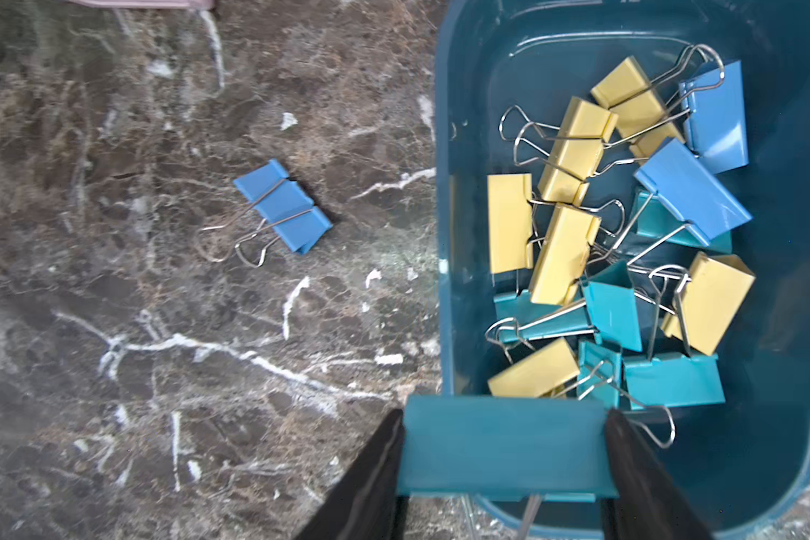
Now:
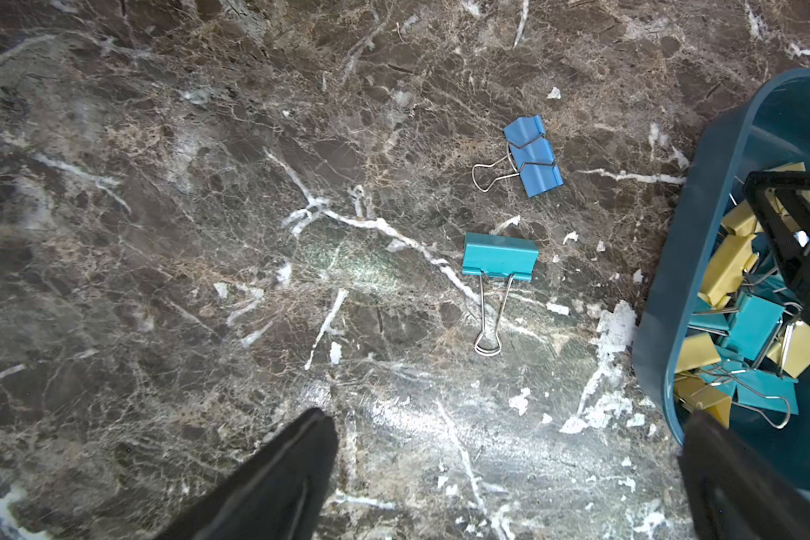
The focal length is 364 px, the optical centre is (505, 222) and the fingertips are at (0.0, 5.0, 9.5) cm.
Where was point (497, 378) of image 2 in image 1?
[353, 449]
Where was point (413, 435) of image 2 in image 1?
[295, 522]
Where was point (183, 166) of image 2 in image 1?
[2, 352]
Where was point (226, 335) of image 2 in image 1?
[103, 481]
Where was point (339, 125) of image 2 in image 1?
[99, 260]
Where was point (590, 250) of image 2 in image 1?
[401, 282]
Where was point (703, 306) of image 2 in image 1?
[542, 309]
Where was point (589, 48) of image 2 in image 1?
[305, 43]
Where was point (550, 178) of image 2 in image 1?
[314, 224]
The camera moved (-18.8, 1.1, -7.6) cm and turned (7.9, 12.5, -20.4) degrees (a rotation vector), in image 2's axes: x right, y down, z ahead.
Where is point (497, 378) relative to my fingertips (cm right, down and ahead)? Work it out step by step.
In image 1: (353, 449)
Lens distortion: small
Corrected for the turn = (353, 449) rotated by (-7.9, -12.5, 20.4) degrees = (122, 466)
Disparity in x = 122 - 497 = -375 px
Pixels from centre = 122 - 505 = -383 px
Depth = (focal length · move right - pixels from centre · move ahead) / disparity = (364 · (-18.8) - (-383) · (-7.6)) / (-375) = (-6843.2 - 2910.8) / (-375) = -9754 / (-375) = 26.0 cm
Right of the camera ≈ -0.5 cm
Down from the camera ≈ 10.4 cm
Offset = (right, down, depth) - fingertips = (-0.5, 10.4, 26.0) - (0.0, 5.0, 9.5) = (-0.5, 5.4, 16.5) cm
Between the fingers? no
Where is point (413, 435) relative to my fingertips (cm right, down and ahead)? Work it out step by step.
In image 1: (295, 522)
Lens distortion: small
Corrected for the turn = (295, 522) rotated by (-7.9, -12.5, 20.4) degrees = (-20, 553)
Disparity in x = -20 - 413 = -433 px
Pixels from centre = -20 - 505 = -525 px
Depth = (focal length · move right - pixels from centre · move ahead) / disparity = (364 · (-18.8) - (-525) · (-7.6)) / (-433) = (-6843.2 - 3990) / (-433) = -10833.2 / (-433) = 25.0 cm
Right of the camera ≈ -6.3 cm
Down from the camera ≈ 13.7 cm
Offset = (right, down, depth) - fingertips = (-6.3, 13.7, 25.0) - (0.0, 5.0, 9.5) = (-6.3, 8.7, 15.5) cm
Between the fingers? no
